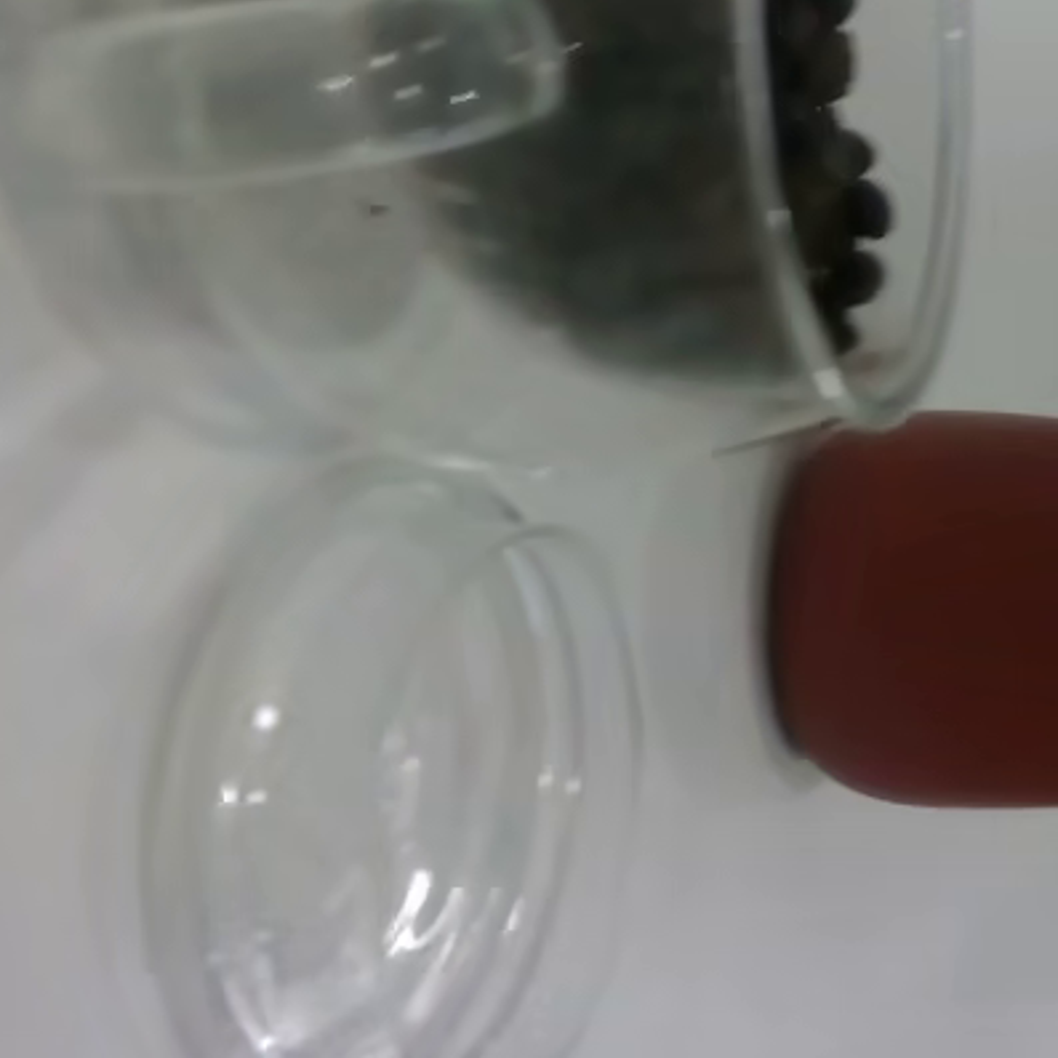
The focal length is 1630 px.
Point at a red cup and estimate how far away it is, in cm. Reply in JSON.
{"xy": [992, 579], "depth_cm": 34.1}
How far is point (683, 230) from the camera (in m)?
0.163
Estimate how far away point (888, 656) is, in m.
0.349
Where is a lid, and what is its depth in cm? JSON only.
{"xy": [390, 803], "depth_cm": 22.9}
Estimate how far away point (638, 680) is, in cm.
30.4
